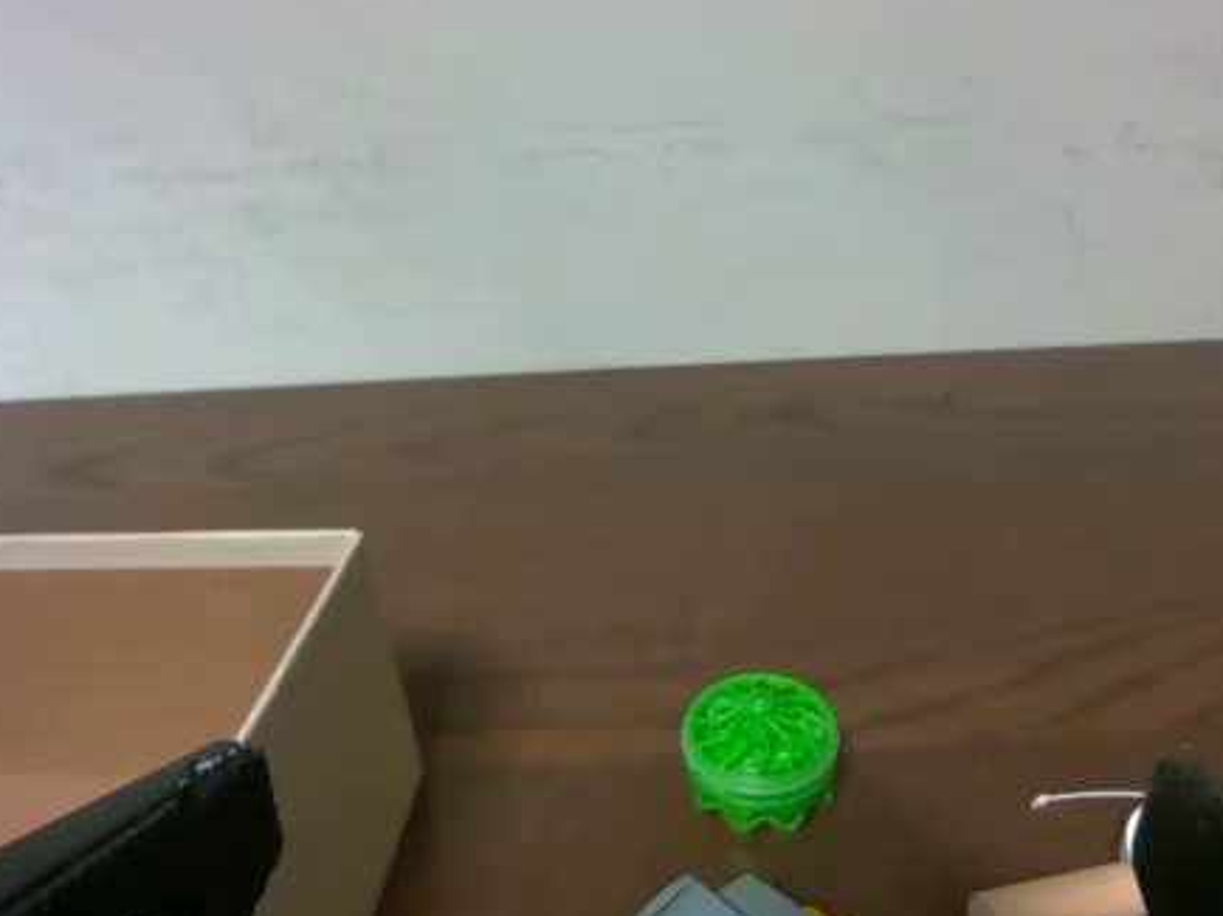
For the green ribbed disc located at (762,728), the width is 0.049 m.
